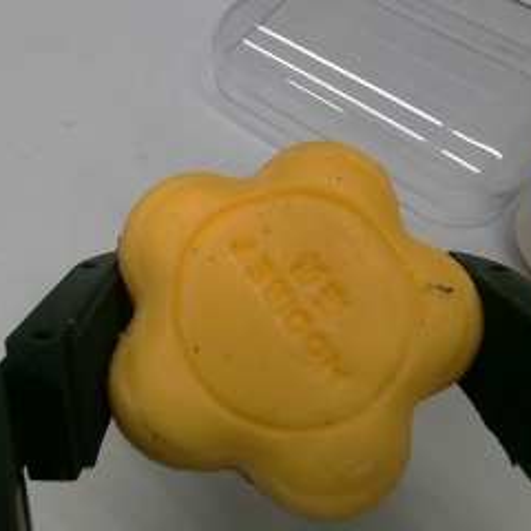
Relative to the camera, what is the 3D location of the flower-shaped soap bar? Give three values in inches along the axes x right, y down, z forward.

(0.3, 0.3, 2.7)

